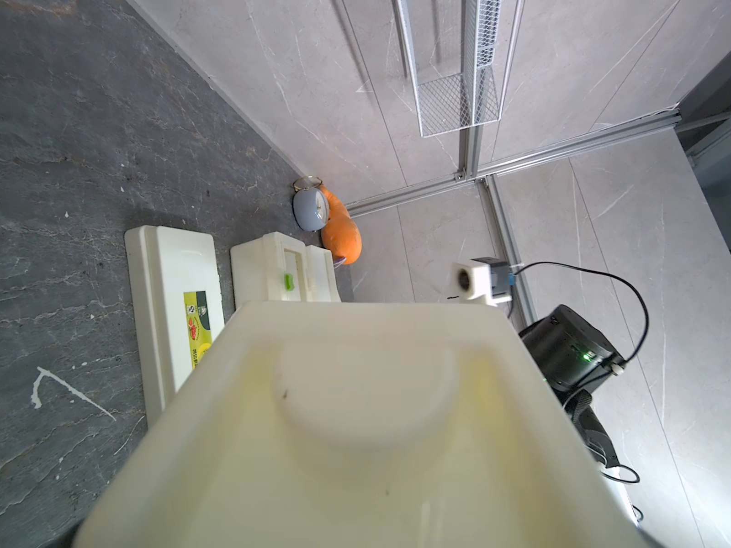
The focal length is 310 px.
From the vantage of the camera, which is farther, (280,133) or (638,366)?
(638,366)

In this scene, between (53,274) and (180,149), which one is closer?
(53,274)

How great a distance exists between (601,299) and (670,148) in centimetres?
41.9

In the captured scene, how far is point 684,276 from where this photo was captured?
774 millimetres

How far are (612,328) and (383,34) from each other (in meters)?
0.83

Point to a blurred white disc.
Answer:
(364, 398)

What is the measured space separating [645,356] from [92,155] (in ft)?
3.57

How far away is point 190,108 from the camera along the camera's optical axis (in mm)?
395

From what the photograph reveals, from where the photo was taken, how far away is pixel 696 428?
726 mm

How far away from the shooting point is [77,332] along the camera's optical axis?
0.23 metres

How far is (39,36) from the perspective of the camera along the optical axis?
0.23 meters

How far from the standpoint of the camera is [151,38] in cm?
34.8

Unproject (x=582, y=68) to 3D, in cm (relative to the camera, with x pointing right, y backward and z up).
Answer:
(43.2, -60.9, 38.5)

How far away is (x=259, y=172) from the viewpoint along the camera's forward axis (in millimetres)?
539

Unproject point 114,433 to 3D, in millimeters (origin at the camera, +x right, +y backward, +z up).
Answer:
(-202, -243, -119)

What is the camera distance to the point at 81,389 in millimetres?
227

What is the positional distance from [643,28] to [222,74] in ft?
2.40

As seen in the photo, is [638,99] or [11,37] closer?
[11,37]
